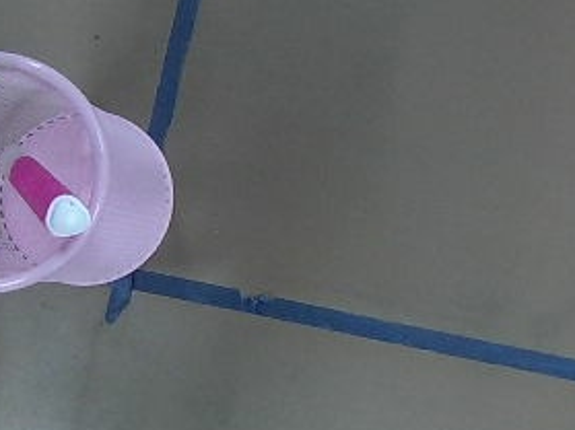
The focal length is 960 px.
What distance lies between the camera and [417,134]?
1.487 feet

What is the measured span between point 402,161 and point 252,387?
0.13 m

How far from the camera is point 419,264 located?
449 millimetres

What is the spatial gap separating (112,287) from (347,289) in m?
0.11

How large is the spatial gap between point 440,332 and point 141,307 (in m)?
0.14

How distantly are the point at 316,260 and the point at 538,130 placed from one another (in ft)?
0.40

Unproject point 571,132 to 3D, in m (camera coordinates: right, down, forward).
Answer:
(0.134, -0.039, 0.442)

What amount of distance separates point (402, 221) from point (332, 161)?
0.144 ft

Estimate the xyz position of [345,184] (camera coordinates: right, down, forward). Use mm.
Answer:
(27, -15, 457)

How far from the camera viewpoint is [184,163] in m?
0.47

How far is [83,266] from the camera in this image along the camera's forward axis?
15.76 inches

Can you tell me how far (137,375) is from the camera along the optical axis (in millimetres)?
465

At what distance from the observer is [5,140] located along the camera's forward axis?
466 mm

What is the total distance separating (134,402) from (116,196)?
123 millimetres

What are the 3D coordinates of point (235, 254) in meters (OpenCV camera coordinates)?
(-0.024, 0.019, 0.463)

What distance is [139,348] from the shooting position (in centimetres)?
46.6

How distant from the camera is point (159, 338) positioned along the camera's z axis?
46.5 cm

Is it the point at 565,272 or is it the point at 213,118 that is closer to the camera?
the point at 565,272

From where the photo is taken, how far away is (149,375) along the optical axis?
0.47 meters

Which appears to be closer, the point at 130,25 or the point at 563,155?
the point at 563,155

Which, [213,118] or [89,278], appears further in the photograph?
[213,118]
